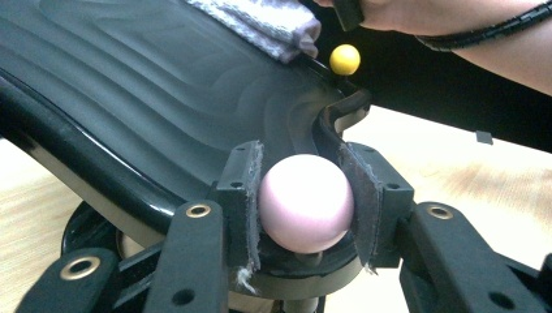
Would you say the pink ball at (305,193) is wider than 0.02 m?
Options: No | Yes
Yes
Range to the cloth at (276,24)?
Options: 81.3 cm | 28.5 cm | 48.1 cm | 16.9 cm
28.5 cm
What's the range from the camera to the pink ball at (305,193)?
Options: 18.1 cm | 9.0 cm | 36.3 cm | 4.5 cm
9.0 cm
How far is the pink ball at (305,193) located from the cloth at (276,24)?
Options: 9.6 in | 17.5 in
9.6 in
